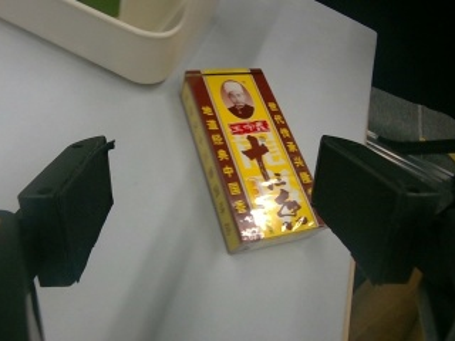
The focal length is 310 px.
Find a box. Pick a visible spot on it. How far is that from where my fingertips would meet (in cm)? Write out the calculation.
Where the fingertips would meet: pixel (206, 157), depth ~ 10.8 cm
Box: pixel (259, 178), depth ~ 17.9 cm
Forward = object depth - fingertip depth = 17.9 - 10.8 = 7.1 cm
Right of the fingertips ~ 3.4 cm
Down from the fingertips ~ 0.9 cm
Straight-line distance = sqrt(forward**2 + right**2 + down**2) = sqrt(7.1**2 + 3.4**2 + 0.9**2) = 7.9 cm
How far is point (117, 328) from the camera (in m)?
0.146
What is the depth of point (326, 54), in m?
0.300
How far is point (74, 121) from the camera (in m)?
0.197
